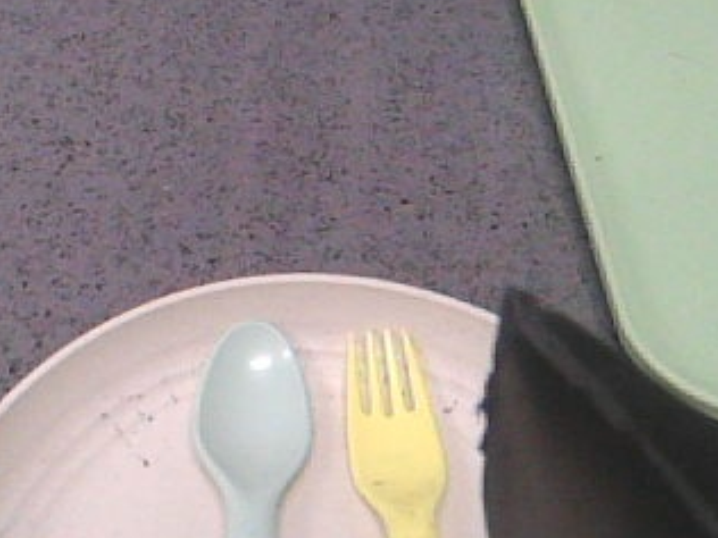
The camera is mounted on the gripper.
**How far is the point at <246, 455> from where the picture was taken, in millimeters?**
It's about 312 millimeters away.

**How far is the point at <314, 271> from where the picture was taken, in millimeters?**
It's about 372 millimeters away.

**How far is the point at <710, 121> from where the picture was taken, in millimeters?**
It's about 434 millimeters away.

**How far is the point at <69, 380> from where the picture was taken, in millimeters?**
It's about 308 millimeters away.

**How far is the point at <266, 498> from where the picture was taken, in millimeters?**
It's about 307 millimeters away.

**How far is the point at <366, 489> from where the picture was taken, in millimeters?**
It's about 314 millimeters away.

